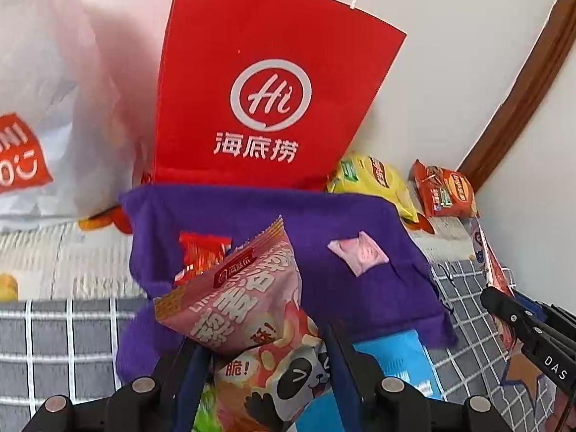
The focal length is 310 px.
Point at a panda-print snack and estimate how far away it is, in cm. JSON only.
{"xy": [229, 308], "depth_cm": 9.3}
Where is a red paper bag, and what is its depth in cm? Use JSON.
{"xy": [273, 73], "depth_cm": 26.8}
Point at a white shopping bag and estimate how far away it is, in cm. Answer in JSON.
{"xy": [17, 127], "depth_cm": 18.2}
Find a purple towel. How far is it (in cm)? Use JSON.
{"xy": [394, 297], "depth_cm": 36.8}
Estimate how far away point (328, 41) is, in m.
0.243
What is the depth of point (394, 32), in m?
0.232
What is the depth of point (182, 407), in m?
0.073
